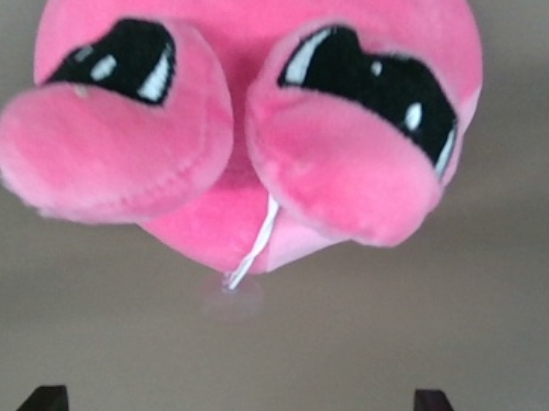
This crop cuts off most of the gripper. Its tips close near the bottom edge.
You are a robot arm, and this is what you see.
Q1. Work out how much the end effector should move sideways and vertically to point at the toy near column 219, row 111. Use m. Format: JSON Use signs: + is right and down.
A1. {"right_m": -0.006, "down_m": -0.081}

